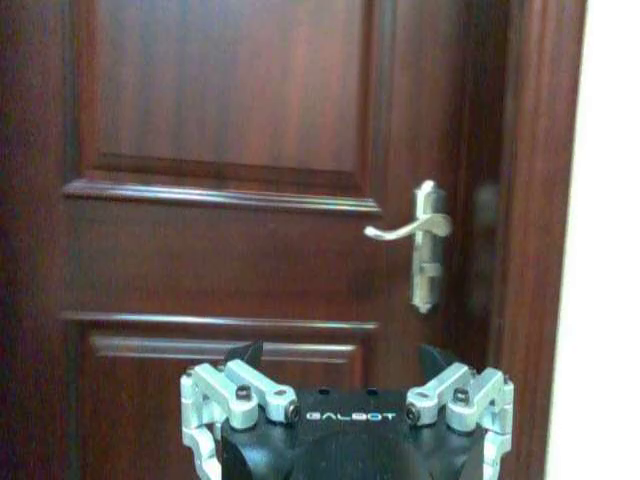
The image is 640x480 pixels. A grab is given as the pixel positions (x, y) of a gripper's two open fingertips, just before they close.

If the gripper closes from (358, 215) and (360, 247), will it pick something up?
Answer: No

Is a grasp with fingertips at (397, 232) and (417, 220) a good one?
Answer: No

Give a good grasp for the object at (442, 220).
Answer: [[402, 212], [403, 243]]

